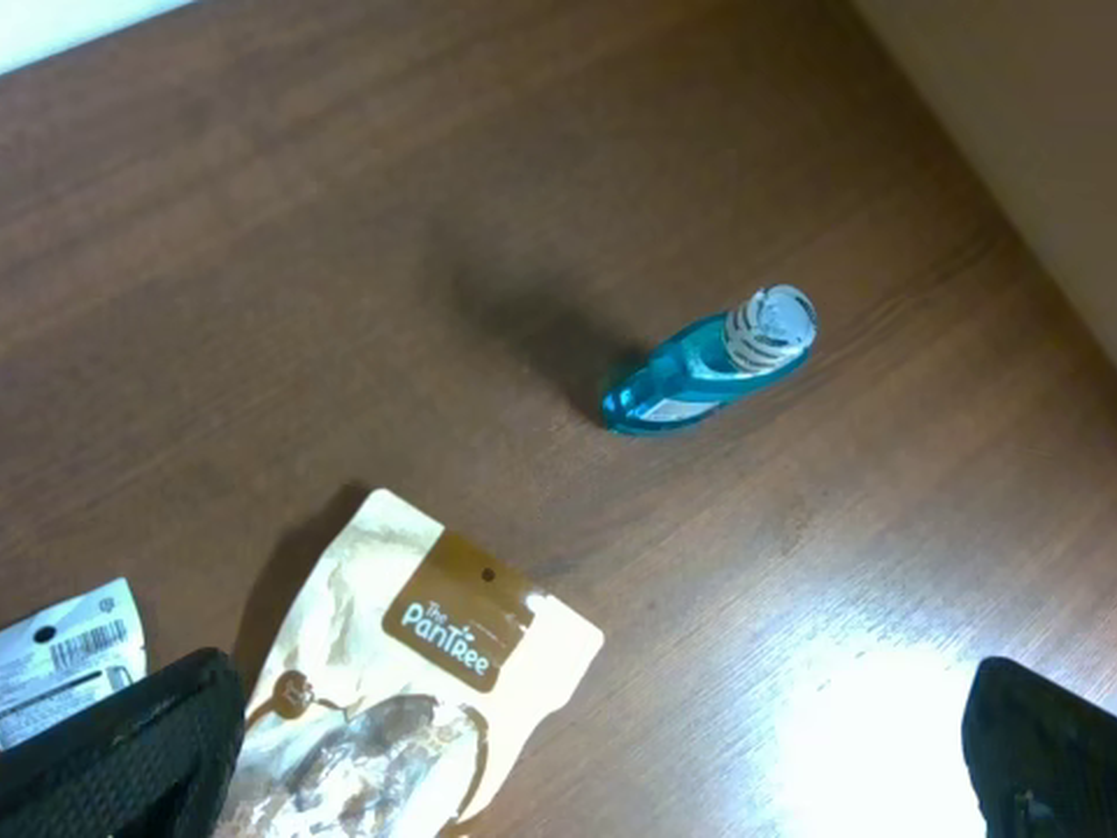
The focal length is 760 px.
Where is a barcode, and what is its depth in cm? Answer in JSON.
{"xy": [103, 636], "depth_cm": 37.6}
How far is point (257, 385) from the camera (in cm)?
42.9
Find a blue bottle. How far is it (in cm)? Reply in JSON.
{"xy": [734, 352], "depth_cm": 33.3}
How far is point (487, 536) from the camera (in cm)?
44.1
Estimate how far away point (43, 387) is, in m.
0.40
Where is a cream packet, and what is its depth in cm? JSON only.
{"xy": [429, 655], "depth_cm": 38.7}
